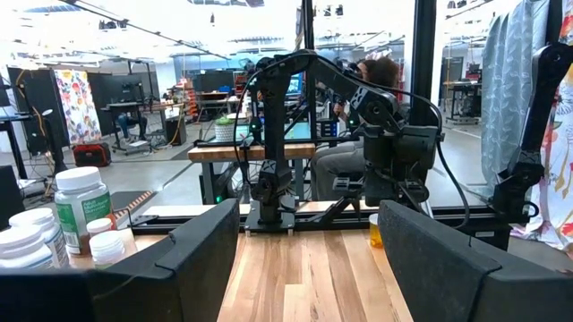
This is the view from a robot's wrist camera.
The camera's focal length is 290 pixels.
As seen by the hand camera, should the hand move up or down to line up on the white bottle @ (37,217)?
down
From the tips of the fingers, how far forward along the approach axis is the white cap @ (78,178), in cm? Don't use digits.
twenty-six centimetres
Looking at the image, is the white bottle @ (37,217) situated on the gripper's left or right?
left
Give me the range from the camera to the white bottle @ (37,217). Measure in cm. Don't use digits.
thirty-four centimetres
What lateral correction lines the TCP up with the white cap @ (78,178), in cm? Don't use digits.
twenty-nine centimetres left
